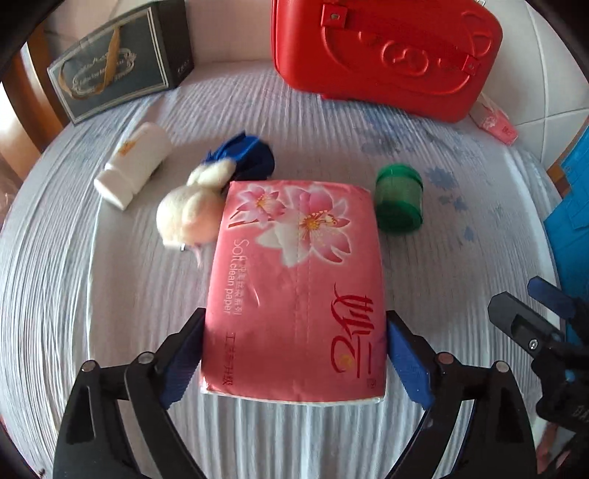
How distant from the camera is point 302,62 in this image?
0.187 m

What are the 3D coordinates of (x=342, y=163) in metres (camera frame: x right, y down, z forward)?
(0.047, -0.082, 0.202)

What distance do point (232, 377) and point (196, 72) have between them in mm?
470

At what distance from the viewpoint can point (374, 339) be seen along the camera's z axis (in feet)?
0.299

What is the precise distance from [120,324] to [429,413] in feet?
0.630

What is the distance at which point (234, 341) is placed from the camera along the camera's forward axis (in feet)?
0.291

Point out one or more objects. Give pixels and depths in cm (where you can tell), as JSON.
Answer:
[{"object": "red bear-face case", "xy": [387, 48]}, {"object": "cream plush toy", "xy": [191, 213], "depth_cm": 11.6}, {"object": "blue cloth", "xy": [246, 155], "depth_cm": 13.7}, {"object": "green jar", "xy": [399, 199], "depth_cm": 14.2}, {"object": "dark gift box", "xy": [122, 62]}, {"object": "white bottle", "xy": [134, 165], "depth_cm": 14.7}]

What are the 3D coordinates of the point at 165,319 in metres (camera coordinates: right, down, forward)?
(-0.089, 0.049, 0.135)

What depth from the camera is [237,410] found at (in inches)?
4.50

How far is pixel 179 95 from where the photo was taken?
10.13 inches

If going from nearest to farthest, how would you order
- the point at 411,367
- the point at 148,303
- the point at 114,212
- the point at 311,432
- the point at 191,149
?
the point at 411,367 → the point at 311,432 → the point at 148,303 → the point at 114,212 → the point at 191,149

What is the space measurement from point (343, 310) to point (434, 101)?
30.4cm

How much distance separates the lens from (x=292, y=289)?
0.099 metres

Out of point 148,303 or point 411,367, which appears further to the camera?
point 148,303

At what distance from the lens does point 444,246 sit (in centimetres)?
17.2

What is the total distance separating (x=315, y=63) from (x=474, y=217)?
0.245 meters

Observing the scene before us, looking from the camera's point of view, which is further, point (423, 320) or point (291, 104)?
point (291, 104)

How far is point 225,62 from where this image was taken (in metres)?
0.319
